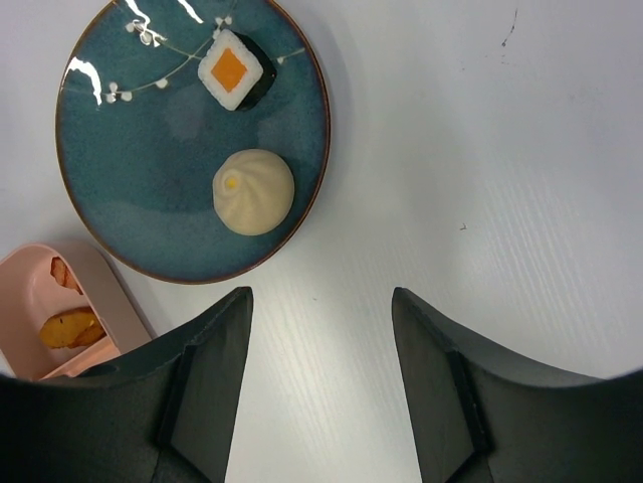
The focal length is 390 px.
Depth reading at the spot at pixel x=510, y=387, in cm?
The z-distance from the camera to the spot at pixel x=510, y=387 is 5.7 cm.

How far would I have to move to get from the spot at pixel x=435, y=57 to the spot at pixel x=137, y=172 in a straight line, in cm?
The Euclidean distance from the spot at pixel x=435, y=57 to the spot at pixel x=137, y=172 measures 23.7 cm.

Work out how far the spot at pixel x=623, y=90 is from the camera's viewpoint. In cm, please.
The distance between the camera and the spot at pixel x=623, y=90 comes out to 24.2 cm.

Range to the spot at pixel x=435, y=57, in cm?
The distance between the lens and the spot at pixel x=435, y=57 is 26.3 cm.

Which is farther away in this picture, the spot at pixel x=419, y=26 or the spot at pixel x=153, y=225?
As for the spot at pixel x=419, y=26 and the spot at pixel x=153, y=225, the farther away is the spot at pixel x=153, y=225.

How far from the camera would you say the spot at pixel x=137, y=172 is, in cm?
The spot at pixel x=137, y=172 appears at a camera distance of 30.8 cm.

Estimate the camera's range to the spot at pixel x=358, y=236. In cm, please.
The spot at pixel x=358, y=236 appears at a camera distance of 28.6 cm.

